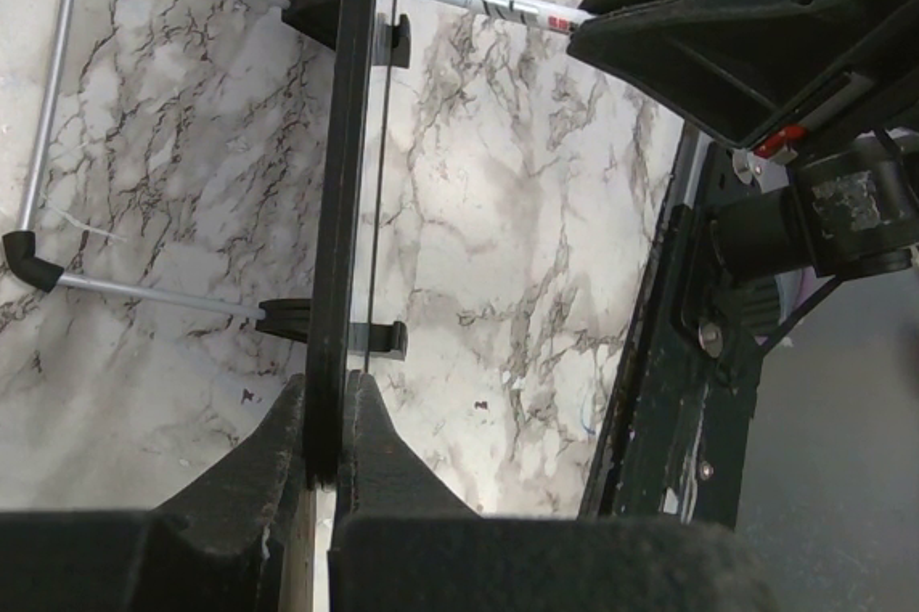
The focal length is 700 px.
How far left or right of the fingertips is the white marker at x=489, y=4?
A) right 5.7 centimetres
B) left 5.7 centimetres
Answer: A)
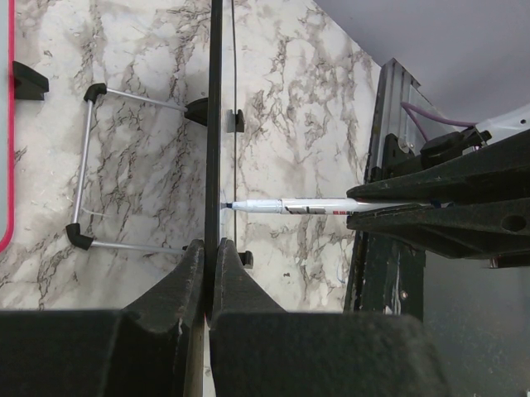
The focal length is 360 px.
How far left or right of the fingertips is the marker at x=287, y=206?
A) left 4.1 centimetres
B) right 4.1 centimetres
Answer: B)
